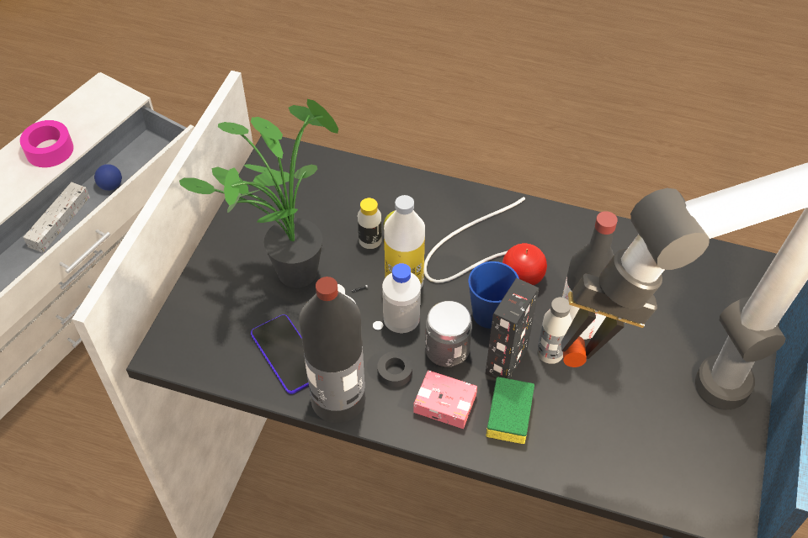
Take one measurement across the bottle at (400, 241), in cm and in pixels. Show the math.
Physical size ~ 6.5 cm
Endpoints: (385, 241), (424, 241)
Size in pixels = 424 - 385 = 39 px
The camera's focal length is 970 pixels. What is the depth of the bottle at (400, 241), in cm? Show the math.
Distance from the camera = focal length * physical size / size in pixels = 970 * 6.5 / 39 = 161.7 cm
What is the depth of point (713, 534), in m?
1.43
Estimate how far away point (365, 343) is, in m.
1.63
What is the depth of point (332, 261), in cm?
174.0
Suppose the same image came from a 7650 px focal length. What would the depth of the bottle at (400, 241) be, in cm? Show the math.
Distance from the camera = focal length * physical size / size in pixels = 7650 * 6.5 / 39 = 1275.0 cm
